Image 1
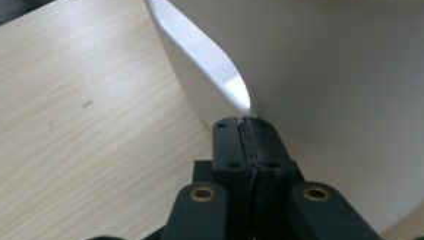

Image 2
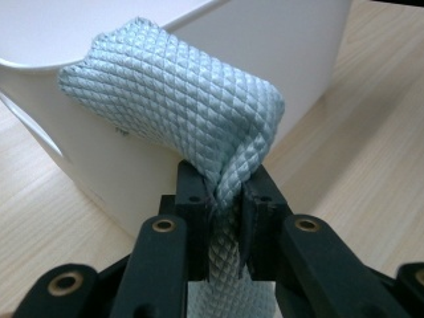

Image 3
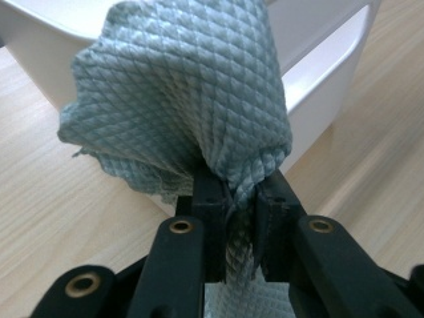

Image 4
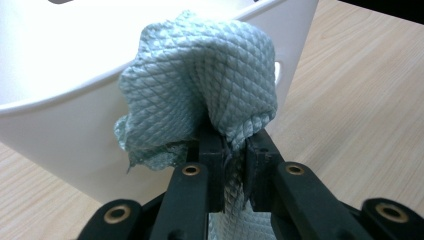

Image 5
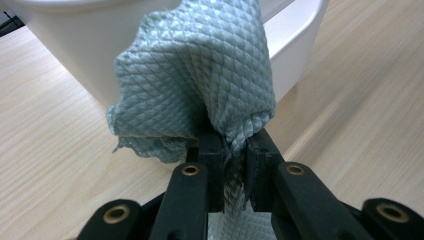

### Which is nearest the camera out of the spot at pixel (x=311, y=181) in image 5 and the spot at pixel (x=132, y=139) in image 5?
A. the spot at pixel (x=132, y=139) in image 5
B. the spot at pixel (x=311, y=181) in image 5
B

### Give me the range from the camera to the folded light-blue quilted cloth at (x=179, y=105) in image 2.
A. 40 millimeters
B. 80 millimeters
B

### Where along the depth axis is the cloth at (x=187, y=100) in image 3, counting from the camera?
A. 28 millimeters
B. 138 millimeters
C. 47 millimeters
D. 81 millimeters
D

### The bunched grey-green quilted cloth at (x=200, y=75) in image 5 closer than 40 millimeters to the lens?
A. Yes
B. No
B

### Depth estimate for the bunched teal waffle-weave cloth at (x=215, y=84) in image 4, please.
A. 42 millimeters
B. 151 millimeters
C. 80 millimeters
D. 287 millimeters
C

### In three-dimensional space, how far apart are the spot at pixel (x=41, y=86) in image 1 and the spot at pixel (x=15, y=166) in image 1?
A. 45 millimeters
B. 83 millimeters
B

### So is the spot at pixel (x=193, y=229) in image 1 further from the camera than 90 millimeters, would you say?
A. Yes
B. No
B

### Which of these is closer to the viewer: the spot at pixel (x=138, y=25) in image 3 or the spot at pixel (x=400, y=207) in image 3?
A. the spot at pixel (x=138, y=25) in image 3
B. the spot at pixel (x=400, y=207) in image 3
A

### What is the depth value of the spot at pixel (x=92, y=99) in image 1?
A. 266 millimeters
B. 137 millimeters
A

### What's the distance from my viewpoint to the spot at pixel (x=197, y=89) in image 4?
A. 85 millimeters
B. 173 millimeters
A

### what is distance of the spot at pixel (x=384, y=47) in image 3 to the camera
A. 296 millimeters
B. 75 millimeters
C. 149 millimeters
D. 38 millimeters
A

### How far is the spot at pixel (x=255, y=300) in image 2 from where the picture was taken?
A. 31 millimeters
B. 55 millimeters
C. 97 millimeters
C

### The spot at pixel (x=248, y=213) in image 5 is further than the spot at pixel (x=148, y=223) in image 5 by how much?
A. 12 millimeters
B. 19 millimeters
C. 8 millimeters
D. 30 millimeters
D

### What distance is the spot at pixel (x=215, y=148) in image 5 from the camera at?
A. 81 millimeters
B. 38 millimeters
A

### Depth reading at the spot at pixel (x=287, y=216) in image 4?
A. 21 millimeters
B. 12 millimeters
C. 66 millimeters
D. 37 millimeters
C

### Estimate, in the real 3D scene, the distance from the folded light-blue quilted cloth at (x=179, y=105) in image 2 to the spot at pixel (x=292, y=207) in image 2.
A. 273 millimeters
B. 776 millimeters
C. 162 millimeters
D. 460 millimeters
C

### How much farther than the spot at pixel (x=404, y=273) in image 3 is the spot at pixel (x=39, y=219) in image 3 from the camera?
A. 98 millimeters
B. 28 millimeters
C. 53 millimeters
C

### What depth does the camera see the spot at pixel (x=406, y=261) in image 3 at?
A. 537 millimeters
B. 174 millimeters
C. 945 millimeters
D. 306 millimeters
B

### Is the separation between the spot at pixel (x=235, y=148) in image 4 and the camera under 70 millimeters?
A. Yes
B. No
B

